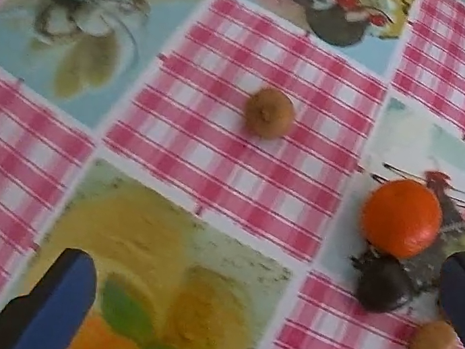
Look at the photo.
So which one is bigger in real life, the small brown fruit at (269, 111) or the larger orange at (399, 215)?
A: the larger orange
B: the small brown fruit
A
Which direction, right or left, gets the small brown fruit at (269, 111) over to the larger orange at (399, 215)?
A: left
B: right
B
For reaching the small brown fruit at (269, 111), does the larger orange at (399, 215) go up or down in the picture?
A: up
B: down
A
